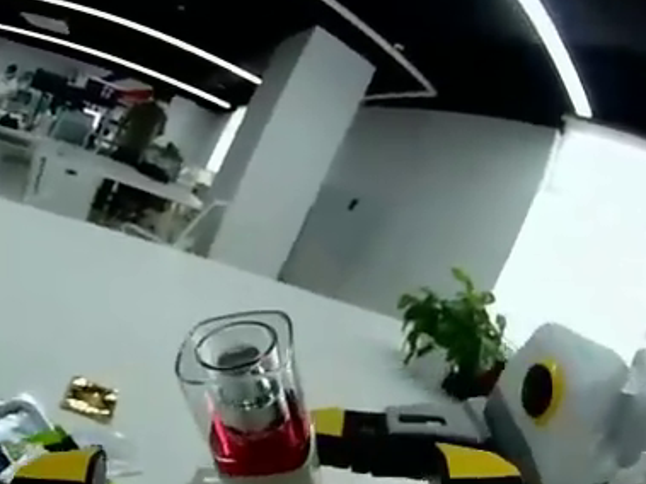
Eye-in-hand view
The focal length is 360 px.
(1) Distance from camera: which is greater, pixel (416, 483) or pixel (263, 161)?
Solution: pixel (263, 161)
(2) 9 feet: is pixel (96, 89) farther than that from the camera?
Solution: yes
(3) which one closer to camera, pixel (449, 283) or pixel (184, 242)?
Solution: pixel (184, 242)
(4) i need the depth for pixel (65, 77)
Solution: 13.3 feet
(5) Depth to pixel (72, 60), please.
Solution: 14.0 feet
